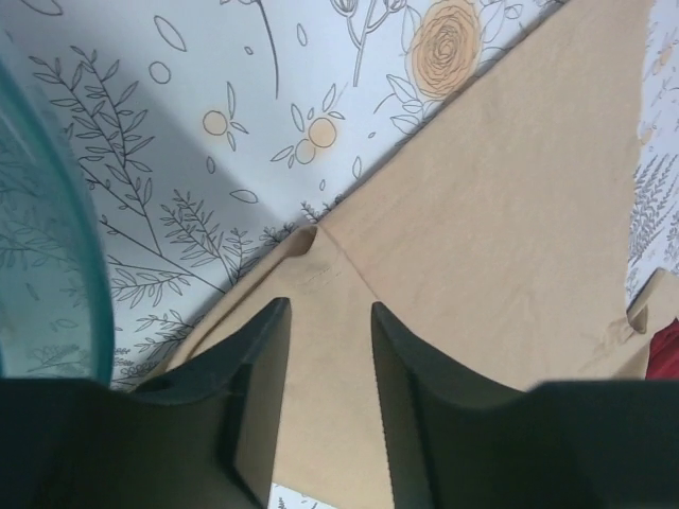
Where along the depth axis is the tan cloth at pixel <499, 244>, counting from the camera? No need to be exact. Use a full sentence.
Relative to the camera, the tan cloth at pixel <499, 244> sits at a depth of 10 inches.
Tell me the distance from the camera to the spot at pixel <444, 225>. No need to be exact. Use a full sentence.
The estimated depth of the spot at pixel <444, 225> from the camera is 9 inches.
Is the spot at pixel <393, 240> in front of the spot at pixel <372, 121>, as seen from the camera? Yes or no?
no
